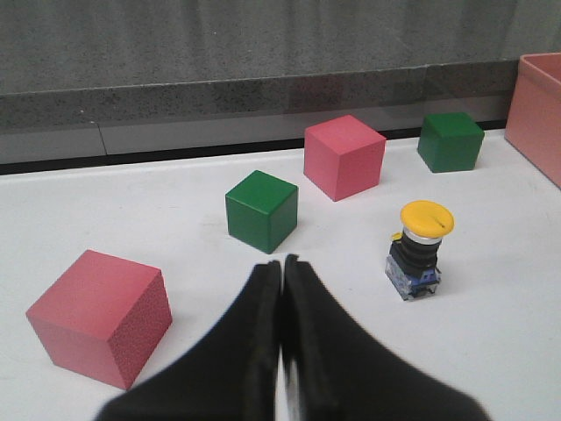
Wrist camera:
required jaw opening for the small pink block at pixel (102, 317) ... 8.2 cm
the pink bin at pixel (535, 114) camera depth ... 48.4 cm
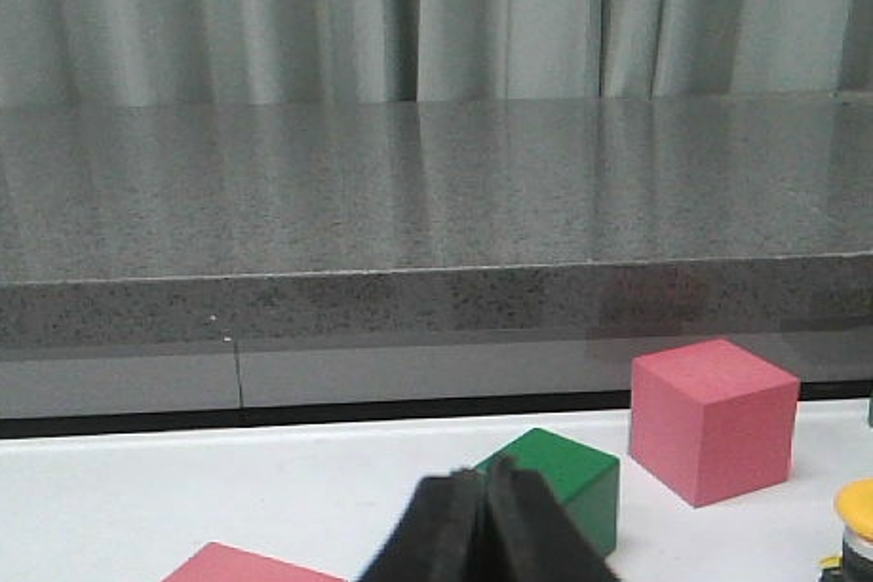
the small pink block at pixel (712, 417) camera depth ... 45.4 cm
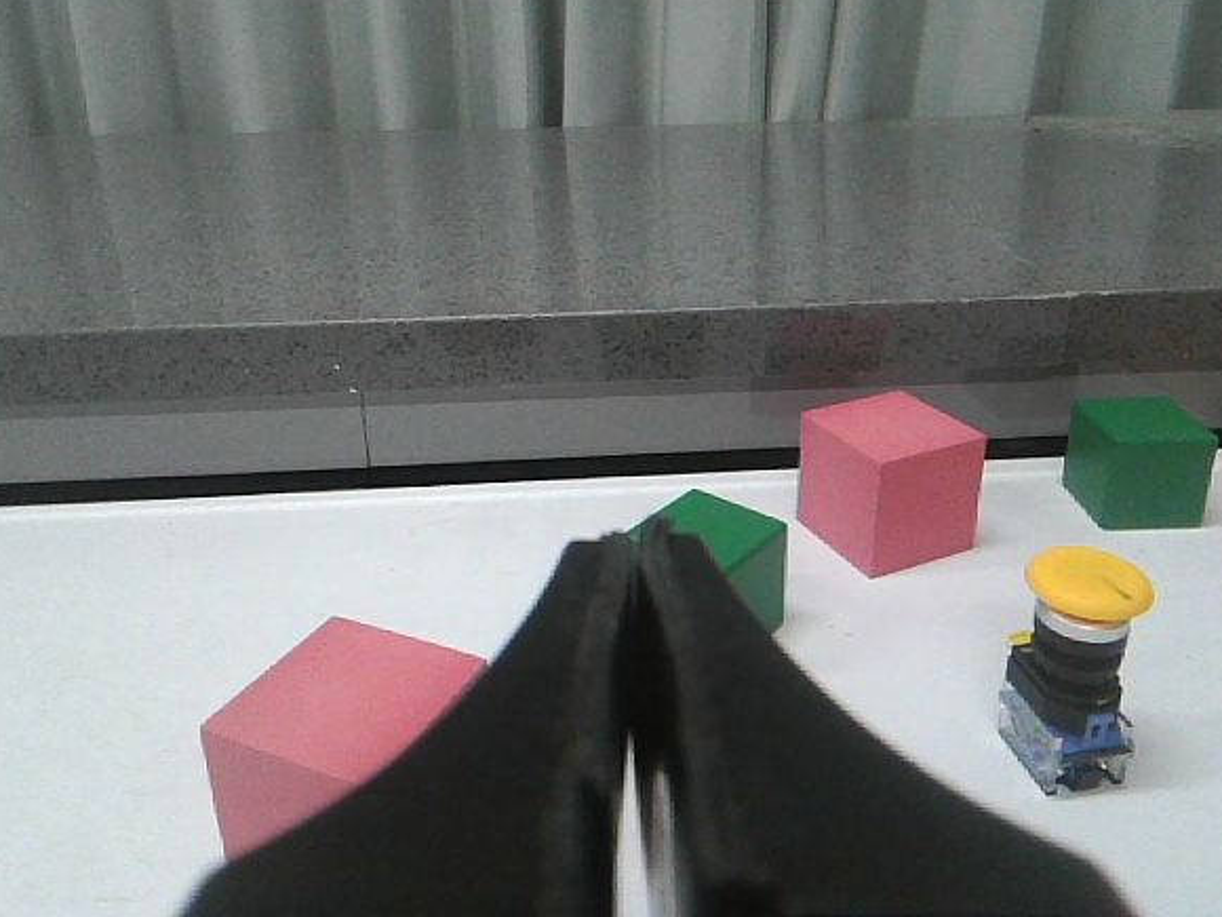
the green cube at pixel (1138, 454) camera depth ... 49.2 cm
